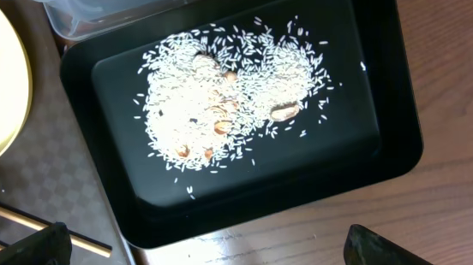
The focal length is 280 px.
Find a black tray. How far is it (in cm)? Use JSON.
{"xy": [357, 150], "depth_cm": 27.2}
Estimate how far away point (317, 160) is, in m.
0.27
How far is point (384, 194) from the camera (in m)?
0.28
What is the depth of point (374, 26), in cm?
23.8
